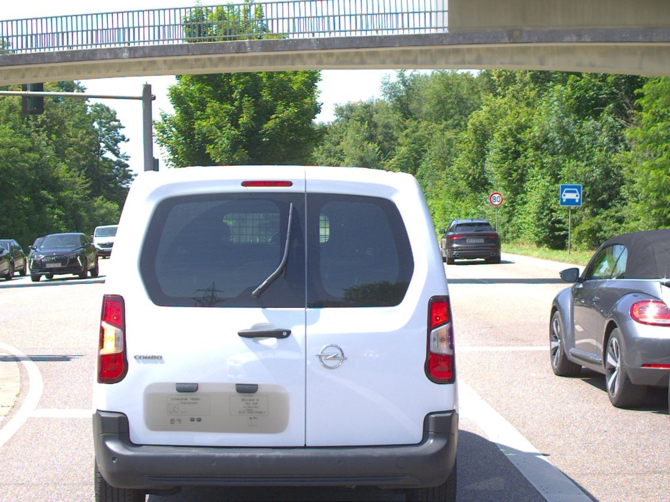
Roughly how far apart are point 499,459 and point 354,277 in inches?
118

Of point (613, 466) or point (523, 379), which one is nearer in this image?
point (613, 466)

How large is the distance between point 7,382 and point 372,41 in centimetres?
2383

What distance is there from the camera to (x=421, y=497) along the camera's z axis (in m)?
6.66

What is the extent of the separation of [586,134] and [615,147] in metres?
1.47

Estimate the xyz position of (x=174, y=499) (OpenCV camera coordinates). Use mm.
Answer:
(-775, 1196, 6937)

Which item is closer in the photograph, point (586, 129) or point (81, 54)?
point (81, 54)

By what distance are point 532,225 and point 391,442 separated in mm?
65015

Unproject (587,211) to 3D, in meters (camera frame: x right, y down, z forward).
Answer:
(10.32, -1.61, 58.70)

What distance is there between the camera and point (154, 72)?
3961 cm

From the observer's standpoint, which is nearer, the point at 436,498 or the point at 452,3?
the point at 436,498

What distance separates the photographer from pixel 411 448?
21.9 feet

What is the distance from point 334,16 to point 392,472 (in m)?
31.1

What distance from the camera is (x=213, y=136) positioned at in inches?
1900

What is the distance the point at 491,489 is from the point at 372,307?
2.16 metres

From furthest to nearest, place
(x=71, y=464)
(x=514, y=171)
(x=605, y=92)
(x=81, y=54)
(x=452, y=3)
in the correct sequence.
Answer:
(x=514, y=171) → (x=605, y=92) → (x=81, y=54) → (x=452, y=3) → (x=71, y=464)

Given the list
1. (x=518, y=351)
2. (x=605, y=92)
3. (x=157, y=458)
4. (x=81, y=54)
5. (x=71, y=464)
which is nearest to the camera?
(x=157, y=458)

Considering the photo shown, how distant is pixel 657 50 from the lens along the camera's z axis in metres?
35.5

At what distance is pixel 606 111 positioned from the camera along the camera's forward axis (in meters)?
58.9

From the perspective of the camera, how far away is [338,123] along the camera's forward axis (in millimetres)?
49816

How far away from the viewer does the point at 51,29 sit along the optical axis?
39.3 m

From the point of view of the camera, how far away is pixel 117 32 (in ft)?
126

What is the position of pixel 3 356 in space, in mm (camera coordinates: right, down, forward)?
(-3778, 1192, 16333)
